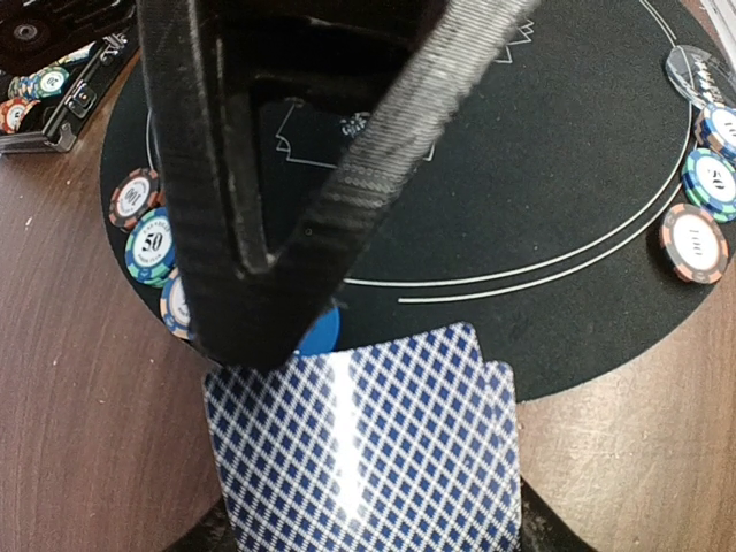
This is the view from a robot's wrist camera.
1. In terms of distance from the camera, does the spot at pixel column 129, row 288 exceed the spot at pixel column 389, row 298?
yes
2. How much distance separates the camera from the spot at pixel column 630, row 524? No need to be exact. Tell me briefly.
117 millimeters.
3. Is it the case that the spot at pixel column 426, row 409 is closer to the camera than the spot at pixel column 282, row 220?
yes
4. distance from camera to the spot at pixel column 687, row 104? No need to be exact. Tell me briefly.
167 millimeters from the camera.
